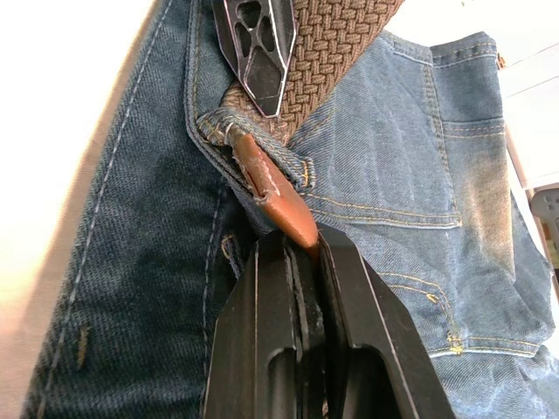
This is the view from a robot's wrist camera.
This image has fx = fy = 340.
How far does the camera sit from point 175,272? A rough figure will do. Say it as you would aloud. one hundred four millimetres
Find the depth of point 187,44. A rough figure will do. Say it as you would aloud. one hundred twenty-nine millimetres
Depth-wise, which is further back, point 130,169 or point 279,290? point 130,169
